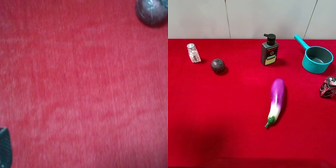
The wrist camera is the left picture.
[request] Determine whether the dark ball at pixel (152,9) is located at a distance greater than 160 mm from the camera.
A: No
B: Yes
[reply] B: Yes
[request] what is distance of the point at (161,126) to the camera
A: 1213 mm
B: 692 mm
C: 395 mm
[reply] C: 395 mm
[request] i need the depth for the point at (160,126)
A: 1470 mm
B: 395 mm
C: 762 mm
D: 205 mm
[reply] B: 395 mm
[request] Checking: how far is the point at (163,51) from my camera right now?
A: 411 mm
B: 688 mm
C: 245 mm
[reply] A: 411 mm
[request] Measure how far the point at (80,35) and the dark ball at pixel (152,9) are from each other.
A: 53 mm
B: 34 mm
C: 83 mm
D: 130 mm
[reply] D: 130 mm
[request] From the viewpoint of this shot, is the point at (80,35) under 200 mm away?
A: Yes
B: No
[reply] B: No
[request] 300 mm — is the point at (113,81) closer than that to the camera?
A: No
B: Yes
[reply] A: No
